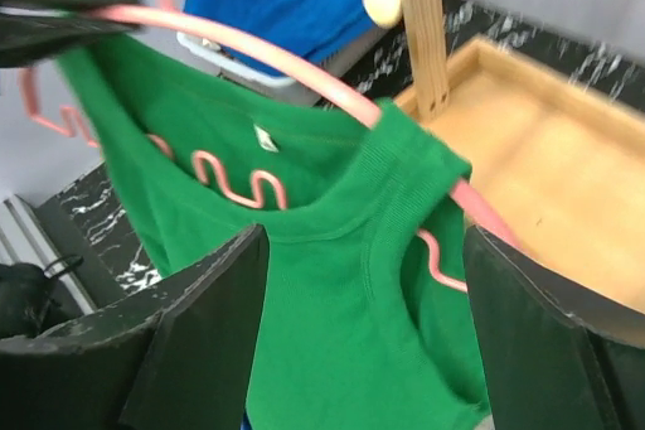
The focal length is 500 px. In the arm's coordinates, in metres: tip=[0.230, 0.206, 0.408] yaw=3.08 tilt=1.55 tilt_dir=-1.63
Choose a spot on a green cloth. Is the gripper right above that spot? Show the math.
Green cloth: pixel (368, 381)
Going straight down, the gripper lands at: (426, 400)
Error right in the image ≈ -0.036 m
Error up in the image ≈ 0.015 m
Image right, in the arm's axes = (cos(yaw), sin(yaw)) = (cos(3.08), sin(3.08)) = (-0.998, 0.062)
Image up, in the arm's axes = (-sin(yaw), cos(yaw)) = (-0.062, -0.998)
Move = error right × image right + error up × image up = -0.036 × (-0.998, 0.062) + 0.015 × (-0.062, -0.998) = (0.035, -0.017) m
Target = tip + move = (0.230, 0.206) + (0.035, -0.017) = (0.265, 0.189) m
Distance to move = √(0.035² + (-0.017)²) = 0.039 m
Lined up (within 0.02 m)? 0.039 ≥ 0.02, so no
